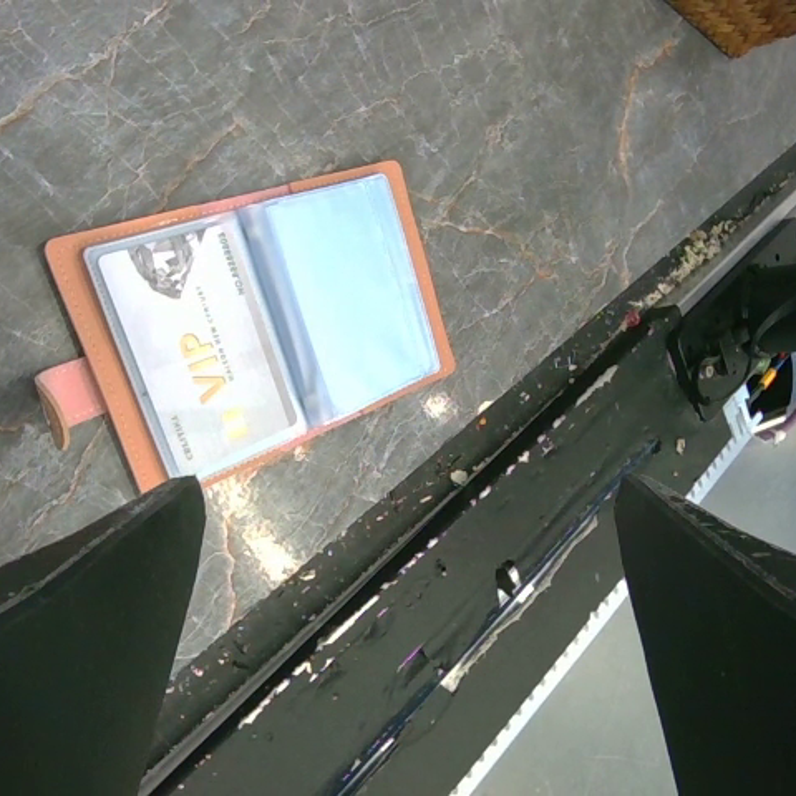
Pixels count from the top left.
Query: Compute the real length of the pale VIP card located at (179, 291). I need it in cm. Digits only.
Result: 9.1
Query: Tell me the width of the pale VIP card located at (179, 291) in the real world. I need it in cm. Digits only.
Result: 5.7
Query: How far from the camera would you say the woven tray located at (745, 32) is? I need it in cm. Digits only.
Result: 48.0
Query: How far is the pale VIP card located at (179, 291) from me, looking through this camera? I need it in cm. Digits only.
Result: 27.0
